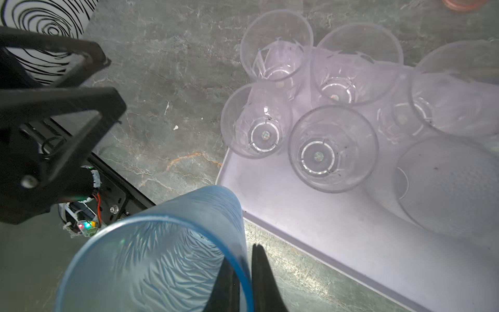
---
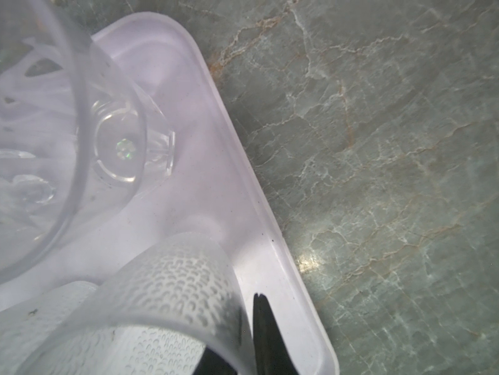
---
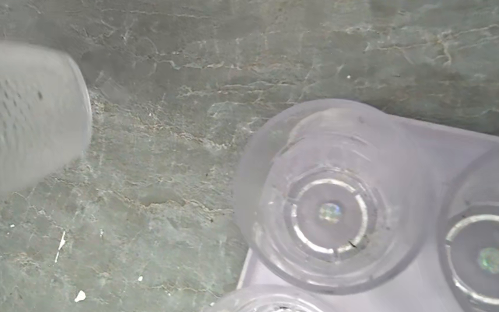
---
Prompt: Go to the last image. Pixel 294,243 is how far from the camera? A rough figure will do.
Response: 27cm

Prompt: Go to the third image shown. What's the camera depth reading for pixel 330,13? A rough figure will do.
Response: 31cm

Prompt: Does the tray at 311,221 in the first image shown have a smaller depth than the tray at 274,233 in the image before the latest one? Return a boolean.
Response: False

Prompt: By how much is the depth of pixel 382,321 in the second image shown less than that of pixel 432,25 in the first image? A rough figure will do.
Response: 9cm

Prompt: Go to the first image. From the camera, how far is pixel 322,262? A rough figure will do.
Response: 24cm

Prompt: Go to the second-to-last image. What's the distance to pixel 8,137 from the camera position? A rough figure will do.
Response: 14cm

